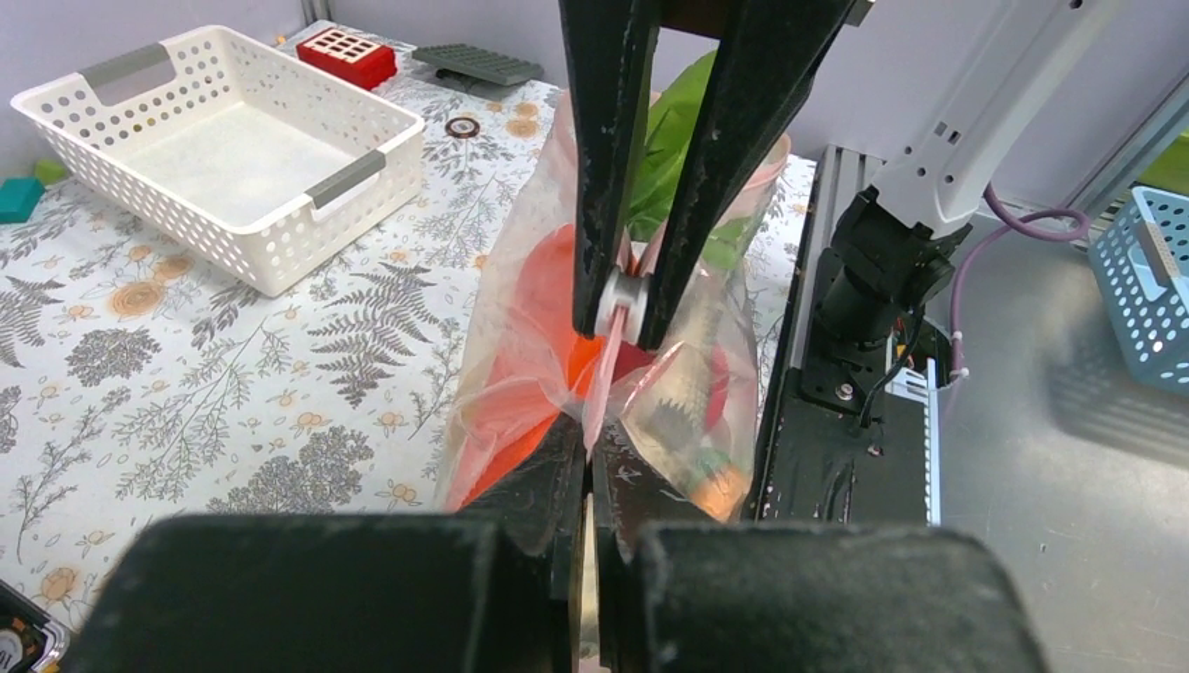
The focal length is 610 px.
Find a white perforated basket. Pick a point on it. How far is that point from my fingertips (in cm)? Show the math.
Where the fingertips would meet: at (588, 419), depth ~ 14.9 cm
White perforated basket: at (258, 157), depth ~ 63.0 cm
Ahead = object depth - fingertip depth = 63.0 - 14.9 = 48.1 cm
Right of the fingertips ~ -35.5 cm
Down from the fingertips ~ -21.4 cm
Total distance = sqrt(ahead**2 + right**2 + down**2) = sqrt(48.1**2 + (-35.5)**2 + (-21.4)**2) = 63.5 cm
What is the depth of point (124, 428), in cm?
42.8
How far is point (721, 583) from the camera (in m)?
0.032
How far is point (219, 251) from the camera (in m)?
0.497
